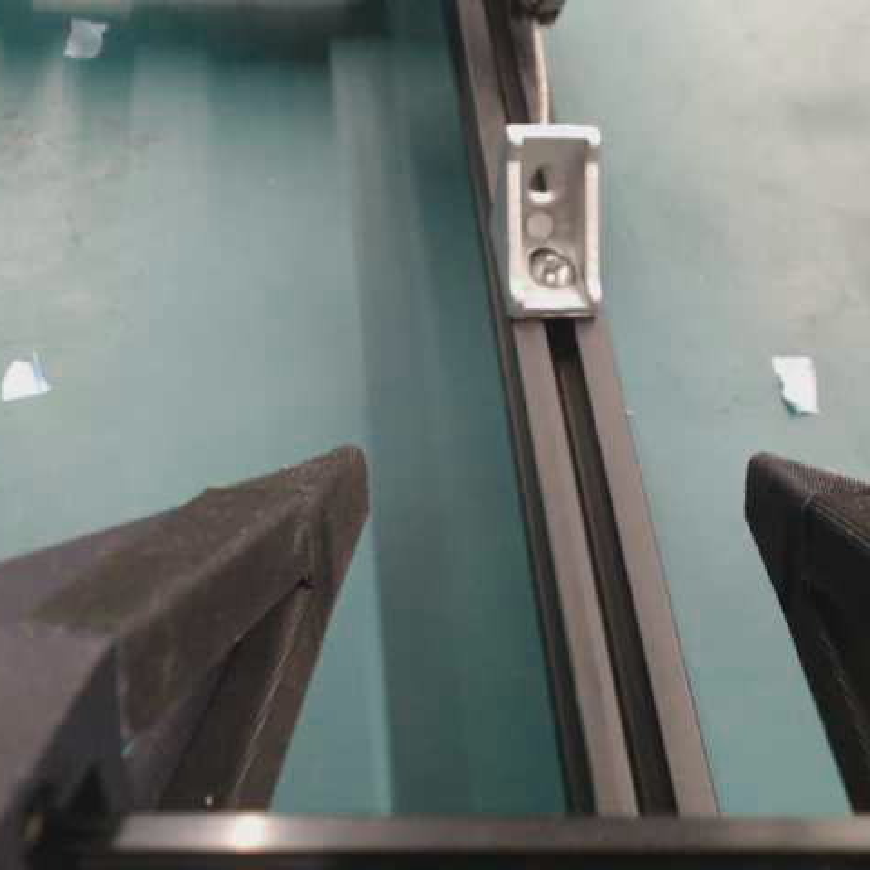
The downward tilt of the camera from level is 52 deg.
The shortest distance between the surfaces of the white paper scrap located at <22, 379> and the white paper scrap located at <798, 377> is 16.9 centimetres.
